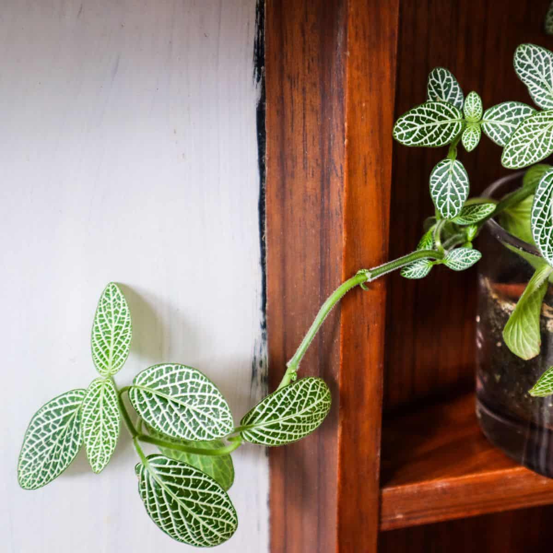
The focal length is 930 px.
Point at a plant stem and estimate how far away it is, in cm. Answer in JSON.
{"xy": [340, 294], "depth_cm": 41.4}
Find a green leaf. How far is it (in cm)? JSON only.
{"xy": [180, 403], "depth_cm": 40.5}
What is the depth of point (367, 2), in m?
0.391
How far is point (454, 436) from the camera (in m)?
0.500
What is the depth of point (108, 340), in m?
0.423
